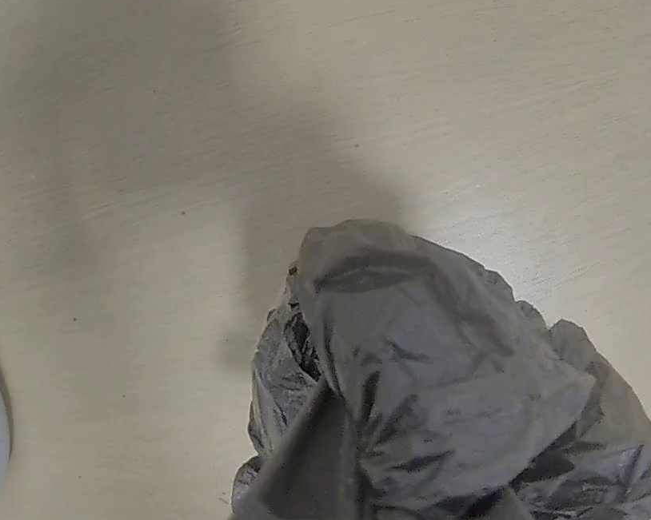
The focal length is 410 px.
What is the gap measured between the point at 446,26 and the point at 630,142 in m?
0.114

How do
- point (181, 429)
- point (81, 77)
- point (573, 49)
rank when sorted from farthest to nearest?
point (181, 429), point (81, 77), point (573, 49)

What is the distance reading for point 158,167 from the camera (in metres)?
0.193

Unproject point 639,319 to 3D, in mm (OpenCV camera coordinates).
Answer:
(167, 42, 194)

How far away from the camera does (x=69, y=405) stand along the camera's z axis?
23.0 centimetres

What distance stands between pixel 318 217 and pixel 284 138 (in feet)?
0.130

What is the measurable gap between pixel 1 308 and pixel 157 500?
0.471ft

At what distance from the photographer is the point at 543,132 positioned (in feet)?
0.574

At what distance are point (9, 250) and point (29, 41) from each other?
0.387 ft

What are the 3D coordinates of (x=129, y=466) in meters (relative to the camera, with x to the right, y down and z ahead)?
(-0.116, 0.127, 0.235)

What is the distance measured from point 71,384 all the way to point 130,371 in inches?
1.76

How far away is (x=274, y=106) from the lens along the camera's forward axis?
7.16 inches

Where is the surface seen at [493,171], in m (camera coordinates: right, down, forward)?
(0.079, -0.039, 0.181)

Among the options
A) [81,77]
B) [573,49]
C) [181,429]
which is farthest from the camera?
[181,429]

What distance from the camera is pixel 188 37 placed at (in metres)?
0.177

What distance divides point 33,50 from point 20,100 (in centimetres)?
2.8

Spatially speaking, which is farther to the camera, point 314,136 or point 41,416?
point 41,416

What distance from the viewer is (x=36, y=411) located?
235 mm

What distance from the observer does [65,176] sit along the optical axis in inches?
7.82

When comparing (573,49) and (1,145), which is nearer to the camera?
(573,49)

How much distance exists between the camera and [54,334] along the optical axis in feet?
0.722

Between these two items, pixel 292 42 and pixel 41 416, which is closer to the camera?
pixel 292 42

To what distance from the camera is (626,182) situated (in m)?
0.177
